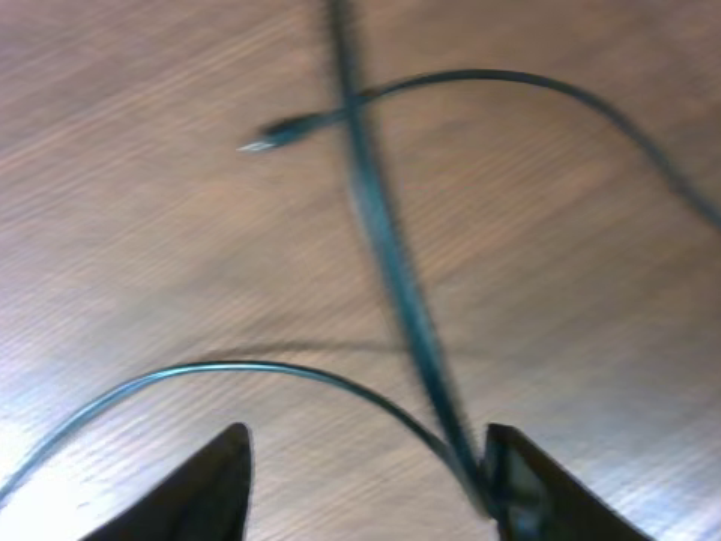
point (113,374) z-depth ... 18 cm.
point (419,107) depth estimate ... 20 cm.
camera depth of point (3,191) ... 20 cm.
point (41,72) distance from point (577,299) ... 24 cm.
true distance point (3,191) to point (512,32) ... 22 cm.
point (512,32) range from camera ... 21 cm.
